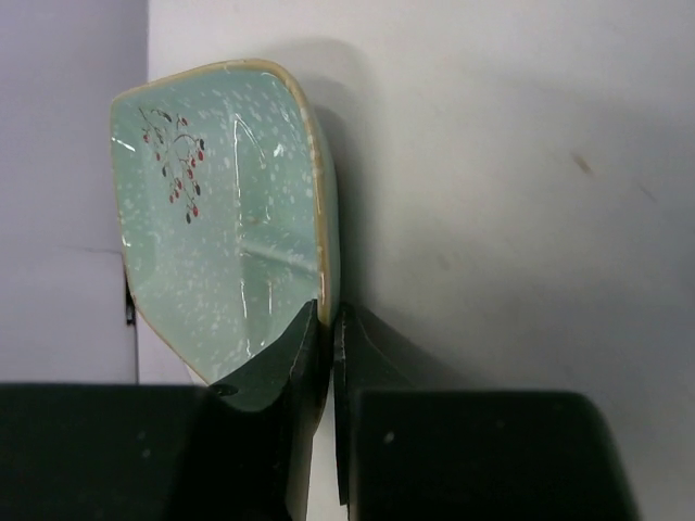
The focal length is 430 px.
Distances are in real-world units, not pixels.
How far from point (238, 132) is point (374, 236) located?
89 mm

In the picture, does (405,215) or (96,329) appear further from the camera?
(96,329)

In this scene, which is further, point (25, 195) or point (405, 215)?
point (25, 195)

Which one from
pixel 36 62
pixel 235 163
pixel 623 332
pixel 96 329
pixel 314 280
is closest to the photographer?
pixel 623 332

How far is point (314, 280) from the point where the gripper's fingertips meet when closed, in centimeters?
1.4

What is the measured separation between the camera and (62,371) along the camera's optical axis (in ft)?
1.62

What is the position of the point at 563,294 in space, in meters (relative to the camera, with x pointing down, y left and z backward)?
(0.006, -0.044, -0.087)

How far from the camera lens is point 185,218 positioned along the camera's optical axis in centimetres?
23.7

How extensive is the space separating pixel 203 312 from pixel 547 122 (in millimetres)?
196

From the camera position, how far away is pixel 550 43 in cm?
8.3

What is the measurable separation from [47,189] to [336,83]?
0.35 metres

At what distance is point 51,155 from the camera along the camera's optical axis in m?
0.36

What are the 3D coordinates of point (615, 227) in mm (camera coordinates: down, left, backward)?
(-7, -49, -77)

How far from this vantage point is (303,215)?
6.31 inches

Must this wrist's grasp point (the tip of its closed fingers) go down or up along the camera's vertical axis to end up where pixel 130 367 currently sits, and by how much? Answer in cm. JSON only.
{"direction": "down", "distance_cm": 11.4}

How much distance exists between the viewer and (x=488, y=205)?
99 mm

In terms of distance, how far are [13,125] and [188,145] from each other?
228mm

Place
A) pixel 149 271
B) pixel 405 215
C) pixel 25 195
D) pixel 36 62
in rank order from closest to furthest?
pixel 405 215, pixel 149 271, pixel 36 62, pixel 25 195

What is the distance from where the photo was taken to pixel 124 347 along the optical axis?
52.4 cm

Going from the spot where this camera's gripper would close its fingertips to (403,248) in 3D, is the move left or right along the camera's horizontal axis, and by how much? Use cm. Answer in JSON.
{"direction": "right", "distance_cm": 2.2}

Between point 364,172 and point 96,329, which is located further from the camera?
point 96,329

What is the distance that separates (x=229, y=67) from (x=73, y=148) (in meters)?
0.28

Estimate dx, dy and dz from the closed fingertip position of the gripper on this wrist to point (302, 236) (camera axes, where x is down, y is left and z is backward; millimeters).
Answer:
(-28, 11, -12)

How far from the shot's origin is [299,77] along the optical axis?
15.8 centimetres

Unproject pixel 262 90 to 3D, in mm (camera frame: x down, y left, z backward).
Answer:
(-66, 32, -159)

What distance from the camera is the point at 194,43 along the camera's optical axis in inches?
9.65

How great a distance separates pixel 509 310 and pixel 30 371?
55.2 cm
